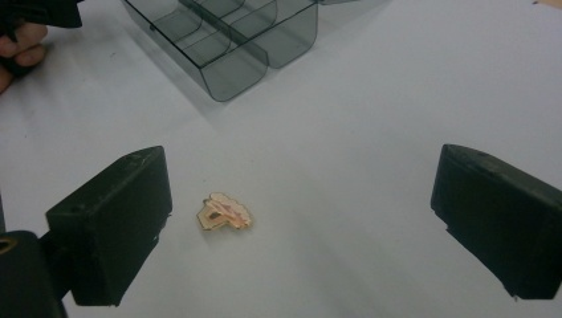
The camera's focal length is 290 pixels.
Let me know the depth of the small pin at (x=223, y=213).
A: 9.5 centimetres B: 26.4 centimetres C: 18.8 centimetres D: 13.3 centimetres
C: 18.8 centimetres
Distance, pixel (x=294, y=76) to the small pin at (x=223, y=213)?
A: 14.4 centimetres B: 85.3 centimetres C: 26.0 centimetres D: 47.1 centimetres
A: 14.4 centimetres
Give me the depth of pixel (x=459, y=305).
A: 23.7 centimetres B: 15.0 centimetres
B: 15.0 centimetres
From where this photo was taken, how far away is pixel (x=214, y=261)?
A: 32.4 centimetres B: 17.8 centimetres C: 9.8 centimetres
B: 17.8 centimetres
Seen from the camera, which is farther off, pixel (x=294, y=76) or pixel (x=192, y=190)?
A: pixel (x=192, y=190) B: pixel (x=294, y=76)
B: pixel (x=294, y=76)
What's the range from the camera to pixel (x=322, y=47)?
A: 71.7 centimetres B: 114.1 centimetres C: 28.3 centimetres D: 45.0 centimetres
C: 28.3 centimetres
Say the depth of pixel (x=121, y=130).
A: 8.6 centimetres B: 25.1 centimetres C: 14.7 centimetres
B: 25.1 centimetres
